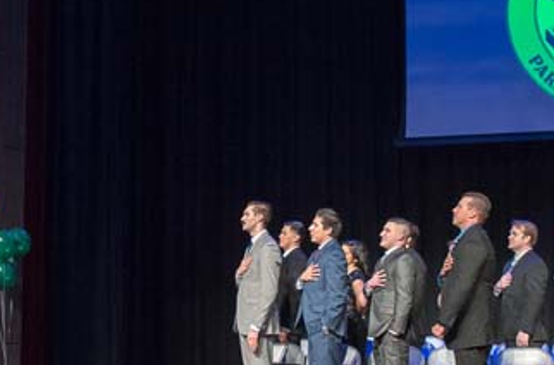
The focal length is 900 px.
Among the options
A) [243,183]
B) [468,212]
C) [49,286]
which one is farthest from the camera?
[243,183]

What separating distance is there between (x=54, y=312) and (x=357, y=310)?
10.8 ft

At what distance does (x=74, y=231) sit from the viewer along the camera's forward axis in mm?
8231

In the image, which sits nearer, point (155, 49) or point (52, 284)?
point (52, 284)

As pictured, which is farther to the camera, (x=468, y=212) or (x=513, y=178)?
(x=513, y=178)

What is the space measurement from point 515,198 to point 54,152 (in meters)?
4.38

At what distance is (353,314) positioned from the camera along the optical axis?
19.6 feet

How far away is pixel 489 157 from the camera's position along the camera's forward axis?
8938mm

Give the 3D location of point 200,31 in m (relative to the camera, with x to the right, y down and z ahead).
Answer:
(-0.86, -1.66, 10.07)

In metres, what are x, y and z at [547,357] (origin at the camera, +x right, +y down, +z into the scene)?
(1.52, 0.99, 5.18)

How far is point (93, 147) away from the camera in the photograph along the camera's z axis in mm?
8668

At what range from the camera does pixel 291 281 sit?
6.09 metres

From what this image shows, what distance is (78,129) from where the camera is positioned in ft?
27.6

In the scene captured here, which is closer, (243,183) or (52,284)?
(52,284)

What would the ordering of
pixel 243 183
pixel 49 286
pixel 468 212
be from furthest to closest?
1. pixel 243 183
2. pixel 49 286
3. pixel 468 212

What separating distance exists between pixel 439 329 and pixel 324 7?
5472 millimetres

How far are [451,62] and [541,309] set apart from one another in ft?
10.6

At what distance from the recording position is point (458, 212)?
16.5 feet

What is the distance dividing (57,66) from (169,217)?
2394 mm

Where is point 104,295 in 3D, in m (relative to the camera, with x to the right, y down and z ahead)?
(-1.66, 1.08, 8.52)

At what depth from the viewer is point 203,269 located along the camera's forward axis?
32.0ft

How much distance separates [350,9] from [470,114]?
1.94 meters

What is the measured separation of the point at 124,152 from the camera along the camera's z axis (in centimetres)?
922
